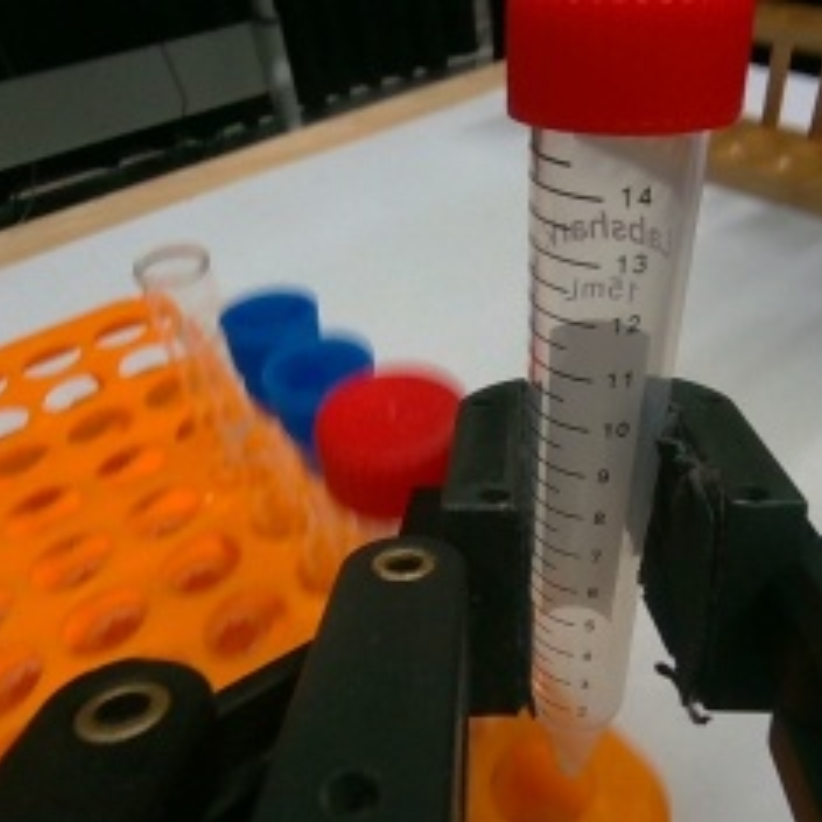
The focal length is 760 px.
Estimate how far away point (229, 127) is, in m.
2.142
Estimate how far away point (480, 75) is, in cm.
64.6
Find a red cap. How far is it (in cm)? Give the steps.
Position in the image: (624, 64)
Edge pixels: (508, 68), (746, 68)
Apparent size = 746 - 508 = 238 px
Real size ≈ 2.0 cm
Depth = focal length * real size / apparent size = 760 * 2.0 / 238 = 6.4 cm
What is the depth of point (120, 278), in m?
0.375
